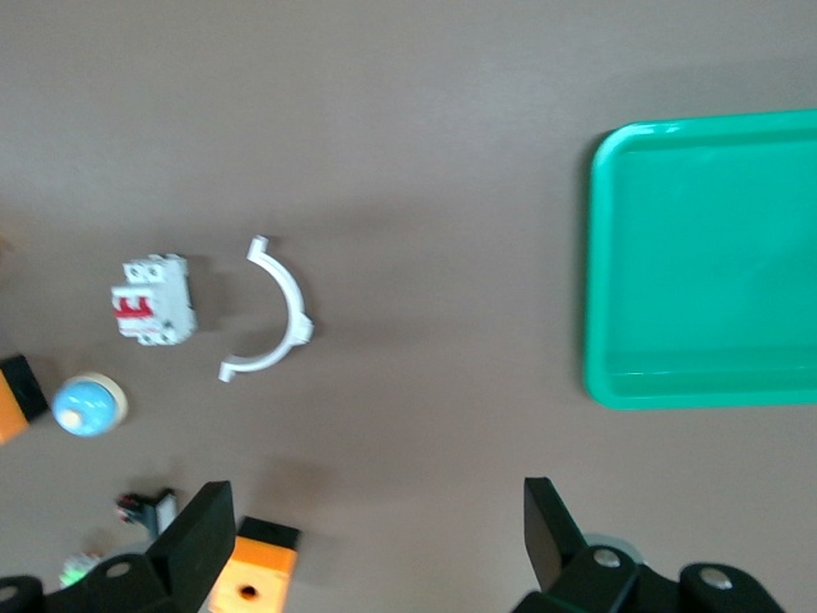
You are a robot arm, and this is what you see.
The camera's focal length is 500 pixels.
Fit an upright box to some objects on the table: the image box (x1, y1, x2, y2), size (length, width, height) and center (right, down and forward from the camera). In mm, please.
1. white circuit breaker: [112, 254, 197, 345], [81, 44, 67], [-234, -6, 462] mm
2. blue round push button: [52, 373, 126, 437], [62, 54, 39], [-329, 100, 514] mm

